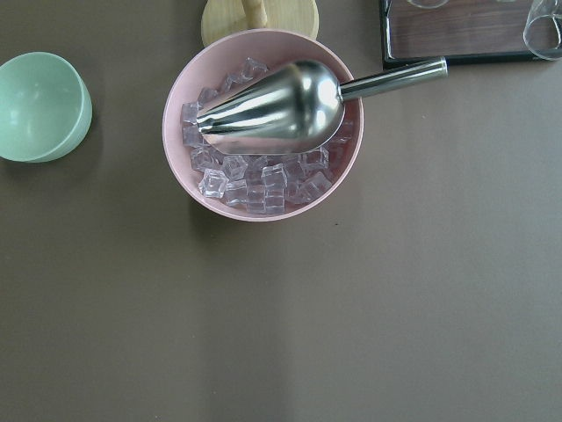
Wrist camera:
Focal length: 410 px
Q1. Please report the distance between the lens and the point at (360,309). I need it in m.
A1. 0.449 m

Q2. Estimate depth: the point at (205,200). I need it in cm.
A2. 40.2 cm

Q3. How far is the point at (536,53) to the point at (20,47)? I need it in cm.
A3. 65.2 cm

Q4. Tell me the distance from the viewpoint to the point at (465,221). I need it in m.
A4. 0.453 m

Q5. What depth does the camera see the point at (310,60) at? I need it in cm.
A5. 38.7 cm

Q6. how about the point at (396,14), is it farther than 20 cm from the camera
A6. yep

